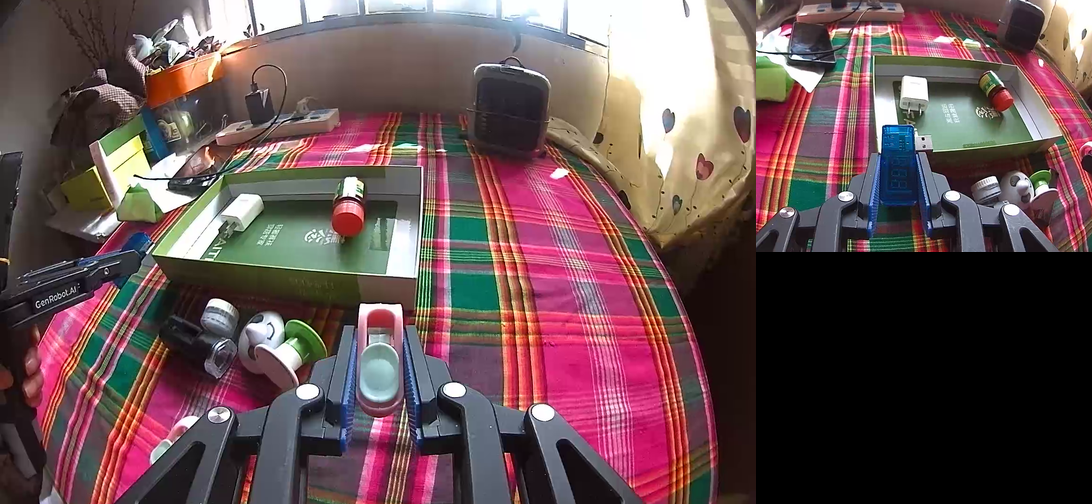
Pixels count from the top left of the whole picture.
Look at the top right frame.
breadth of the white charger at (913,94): 3 centimeters
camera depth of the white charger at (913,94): 23 centimeters
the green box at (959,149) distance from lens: 16 centimeters
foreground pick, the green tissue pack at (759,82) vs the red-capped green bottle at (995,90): the green tissue pack
